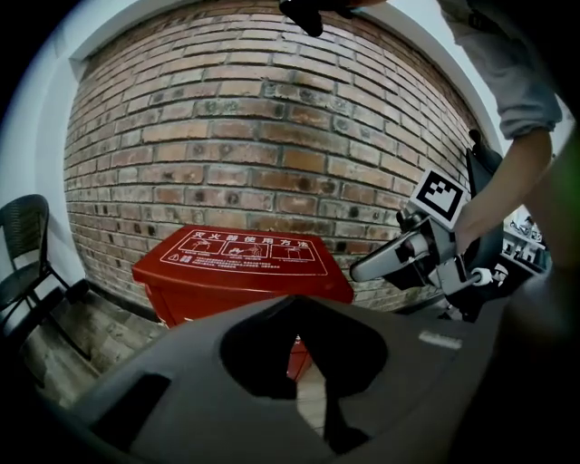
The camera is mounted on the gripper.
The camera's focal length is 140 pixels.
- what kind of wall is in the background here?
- a brick wall
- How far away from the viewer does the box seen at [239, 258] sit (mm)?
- 222 millimeters
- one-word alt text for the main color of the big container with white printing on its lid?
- red
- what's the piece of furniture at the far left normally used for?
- It's used for sitting on.
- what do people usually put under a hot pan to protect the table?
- a trivet
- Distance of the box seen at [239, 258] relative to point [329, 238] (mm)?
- 282 millimeters
